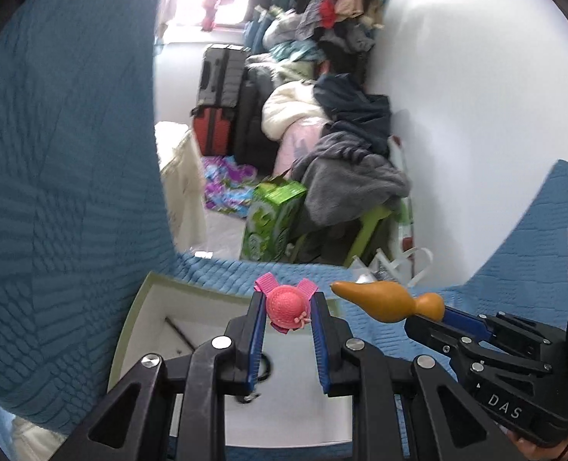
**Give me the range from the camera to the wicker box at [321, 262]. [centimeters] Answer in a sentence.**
I can't see the wicker box here.

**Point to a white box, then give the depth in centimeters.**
[137, 312], 21.6 cm

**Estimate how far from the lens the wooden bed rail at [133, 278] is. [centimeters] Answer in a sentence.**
This photo doesn't show any wooden bed rail.

